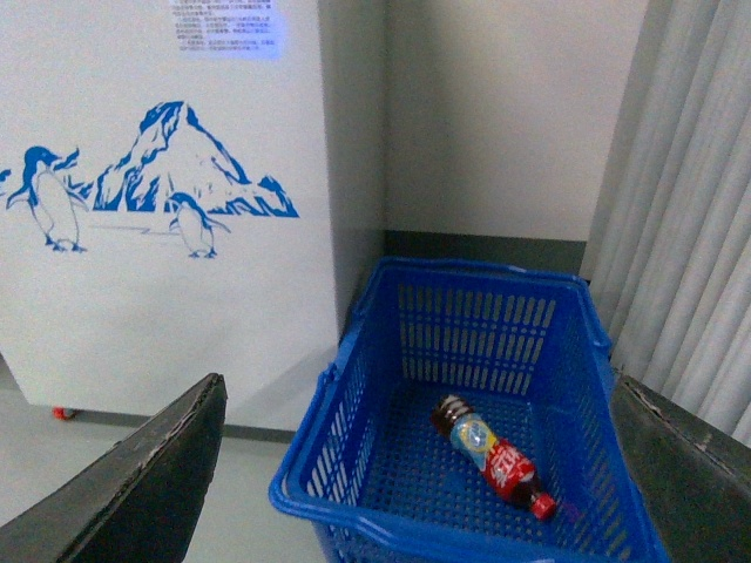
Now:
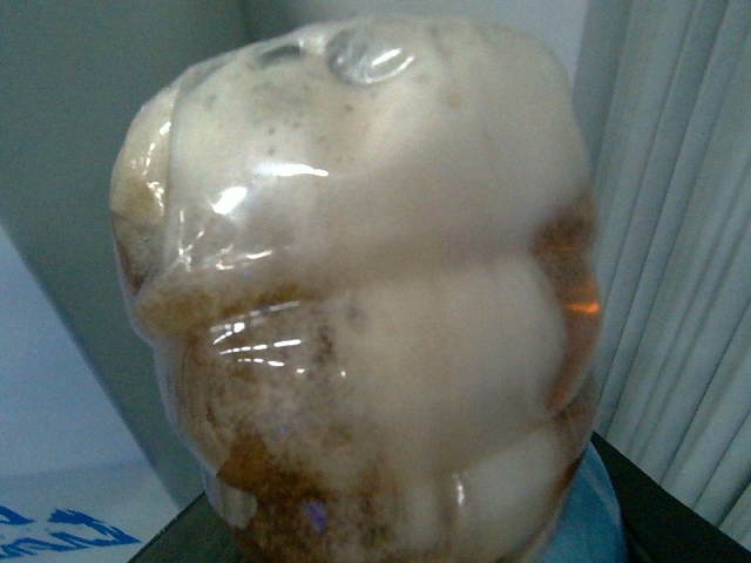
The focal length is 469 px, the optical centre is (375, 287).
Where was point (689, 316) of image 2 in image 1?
out of view
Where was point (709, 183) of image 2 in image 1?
out of view
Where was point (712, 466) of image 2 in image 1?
out of view
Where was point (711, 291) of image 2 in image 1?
out of view
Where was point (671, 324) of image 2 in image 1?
out of view
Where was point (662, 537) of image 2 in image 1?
on the gripper
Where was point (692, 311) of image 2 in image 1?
out of view
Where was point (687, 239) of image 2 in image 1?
out of view
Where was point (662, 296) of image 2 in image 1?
out of view
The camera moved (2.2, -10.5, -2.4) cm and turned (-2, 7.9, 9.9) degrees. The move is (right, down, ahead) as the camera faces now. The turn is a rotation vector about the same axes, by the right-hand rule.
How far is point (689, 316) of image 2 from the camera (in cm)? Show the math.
Match in image 1: out of view, so can't triangulate
Estimated depth ~ 45.4 cm
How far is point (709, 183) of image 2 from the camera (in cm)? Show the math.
Match in image 1: out of view, so can't triangulate
Estimated depth ~ 40.3 cm
